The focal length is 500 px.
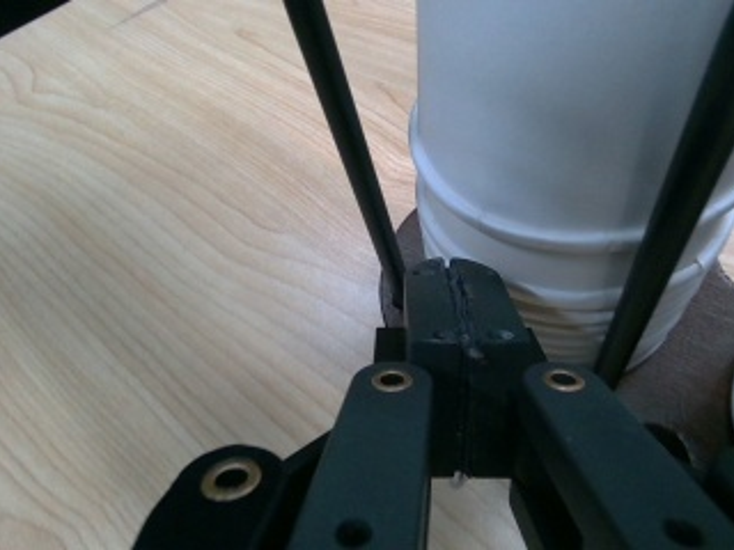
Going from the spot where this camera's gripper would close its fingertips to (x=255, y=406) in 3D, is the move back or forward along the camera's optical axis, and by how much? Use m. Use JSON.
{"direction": "forward", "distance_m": 0.054}

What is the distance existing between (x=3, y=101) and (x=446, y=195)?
338mm

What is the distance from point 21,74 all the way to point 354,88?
0.226 meters

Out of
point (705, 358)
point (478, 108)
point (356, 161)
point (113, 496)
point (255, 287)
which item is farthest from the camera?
point (255, 287)

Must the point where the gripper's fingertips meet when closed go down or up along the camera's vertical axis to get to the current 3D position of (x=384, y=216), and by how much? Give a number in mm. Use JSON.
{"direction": "up", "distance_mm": 21}

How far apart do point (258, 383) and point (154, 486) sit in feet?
0.139

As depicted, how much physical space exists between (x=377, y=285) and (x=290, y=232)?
0.157 ft

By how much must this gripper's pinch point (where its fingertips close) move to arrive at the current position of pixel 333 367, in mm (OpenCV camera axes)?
(-29, 24, 56)

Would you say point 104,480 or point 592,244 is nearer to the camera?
point 592,244

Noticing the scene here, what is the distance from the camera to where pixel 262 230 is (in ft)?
0.692

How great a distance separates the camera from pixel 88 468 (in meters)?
0.166

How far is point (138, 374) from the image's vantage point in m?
0.183

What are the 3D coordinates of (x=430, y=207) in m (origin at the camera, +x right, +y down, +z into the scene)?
(0.012, -0.013, 0.096)

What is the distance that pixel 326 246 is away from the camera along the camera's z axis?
199mm

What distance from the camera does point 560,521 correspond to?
0.064 m

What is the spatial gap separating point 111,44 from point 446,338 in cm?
35.1

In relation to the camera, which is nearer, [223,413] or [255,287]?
[223,413]

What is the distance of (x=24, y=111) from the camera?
304 mm

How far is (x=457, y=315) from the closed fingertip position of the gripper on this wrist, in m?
0.032

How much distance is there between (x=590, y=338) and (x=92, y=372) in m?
0.172

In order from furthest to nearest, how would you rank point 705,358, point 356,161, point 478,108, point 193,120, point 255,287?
point 193,120 → point 255,287 → point 705,358 → point 356,161 → point 478,108

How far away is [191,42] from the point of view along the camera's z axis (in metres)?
0.316

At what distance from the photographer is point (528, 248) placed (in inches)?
3.18

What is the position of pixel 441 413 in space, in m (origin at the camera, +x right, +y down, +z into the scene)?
(0.011, 0.021, 0.074)

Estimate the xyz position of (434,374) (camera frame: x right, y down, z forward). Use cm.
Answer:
(1.0, 1.5, 7.4)

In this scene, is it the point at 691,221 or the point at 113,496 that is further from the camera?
the point at 113,496

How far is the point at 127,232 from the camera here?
0.227 metres
